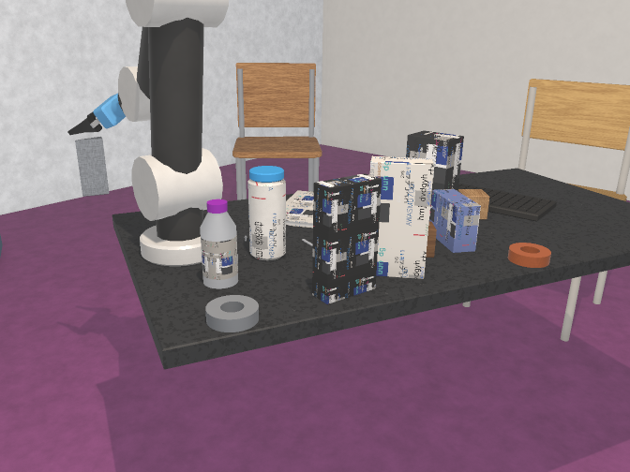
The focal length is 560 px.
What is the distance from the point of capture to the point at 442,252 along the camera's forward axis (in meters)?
1.002

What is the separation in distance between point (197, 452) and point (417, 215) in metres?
0.958

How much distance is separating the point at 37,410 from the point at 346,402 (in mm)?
889

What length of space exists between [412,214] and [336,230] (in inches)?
5.86

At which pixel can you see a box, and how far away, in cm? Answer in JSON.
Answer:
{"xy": [403, 214], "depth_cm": 86.2}

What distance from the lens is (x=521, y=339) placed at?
200.7cm

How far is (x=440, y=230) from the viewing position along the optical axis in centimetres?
104.6

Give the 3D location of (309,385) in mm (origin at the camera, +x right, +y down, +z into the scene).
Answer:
(-16, 461, 1733)

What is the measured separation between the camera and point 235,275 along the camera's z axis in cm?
86.3

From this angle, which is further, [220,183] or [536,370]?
[536,370]

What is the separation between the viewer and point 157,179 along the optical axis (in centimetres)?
87.3

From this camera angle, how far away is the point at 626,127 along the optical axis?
204.8 cm

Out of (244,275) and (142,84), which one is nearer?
(244,275)

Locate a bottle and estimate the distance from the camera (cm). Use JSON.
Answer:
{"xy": [218, 246], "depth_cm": 82.9}

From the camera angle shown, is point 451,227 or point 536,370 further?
point 536,370

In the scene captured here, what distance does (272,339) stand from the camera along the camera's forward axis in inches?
29.71

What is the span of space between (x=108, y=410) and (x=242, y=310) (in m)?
1.067

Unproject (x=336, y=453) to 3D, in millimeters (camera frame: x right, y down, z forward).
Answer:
(55, 565, 1459)

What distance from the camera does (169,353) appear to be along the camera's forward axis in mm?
697
